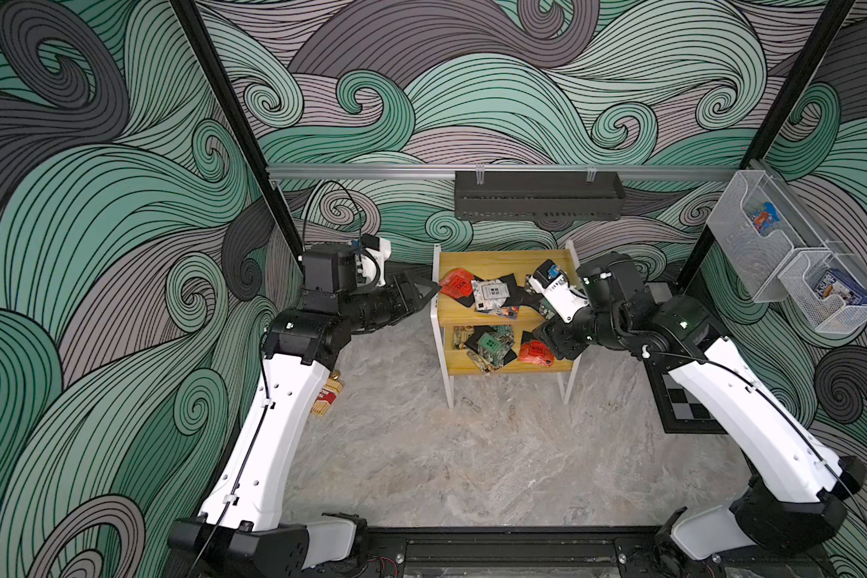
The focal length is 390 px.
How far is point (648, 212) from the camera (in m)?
1.088
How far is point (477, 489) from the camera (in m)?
0.834
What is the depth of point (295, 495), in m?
0.831
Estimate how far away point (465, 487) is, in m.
0.839
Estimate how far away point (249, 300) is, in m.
0.939
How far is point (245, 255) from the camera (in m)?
0.922
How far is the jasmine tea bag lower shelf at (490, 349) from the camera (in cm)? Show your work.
Real size ≈ 10.6 cm
Endpoints: (467, 349), (513, 349)
Apparent size = 513 - 467 = 46 px
Distance = focal length · real size / apparent size = 390 · 10.6 / 46 = 89.9 cm
